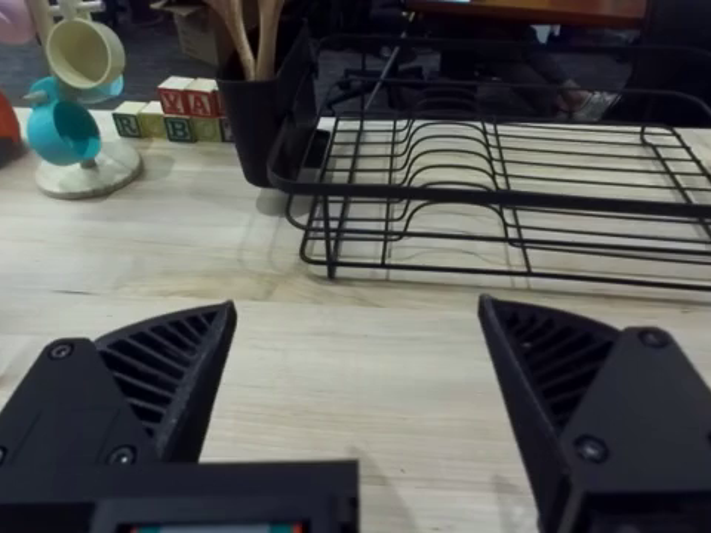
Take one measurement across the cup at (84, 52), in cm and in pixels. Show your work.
Physical size ≈ 6.4 cm
Endpoints: (49, 63), (121, 41)
Size in pixels = √((121 − 49)² + (63 − 41)²) = 75 px
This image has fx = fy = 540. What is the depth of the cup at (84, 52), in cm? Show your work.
Depth = focal length × physical size ÷ size in pixels = 540 × 6.4 ÷ 75 = 46.1 cm
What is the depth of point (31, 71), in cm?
324.6
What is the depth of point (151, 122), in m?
0.597
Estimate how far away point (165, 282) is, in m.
0.425
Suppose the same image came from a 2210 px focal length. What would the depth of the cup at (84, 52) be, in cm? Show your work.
Depth = focal length × physical size ÷ size in pixels = 2210 × 6.4 ÷ 75 = 188.6 cm
